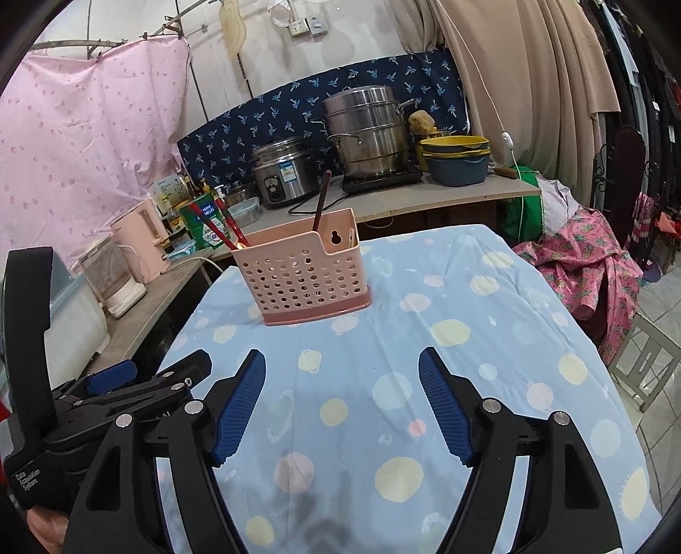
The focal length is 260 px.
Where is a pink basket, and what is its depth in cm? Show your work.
Location: (301, 274)
Opposite edges: (248, 284), (361, 257)
Size in the image = √((361 − 248)² + (284 − 257)²) = 116 px
Physical size ≈ 17.7 cm
Distance from the camera = focal length × physical size ÷ size in the image = 260 × 17.7 ÷ 116 = 39.7 cm
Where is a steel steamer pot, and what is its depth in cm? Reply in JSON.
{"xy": [365, 122], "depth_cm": 72.3}
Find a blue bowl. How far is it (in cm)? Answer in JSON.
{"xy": [450, 171], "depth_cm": 70.7}
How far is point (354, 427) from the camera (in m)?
0.252
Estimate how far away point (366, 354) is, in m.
0.333
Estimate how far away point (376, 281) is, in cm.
46.2
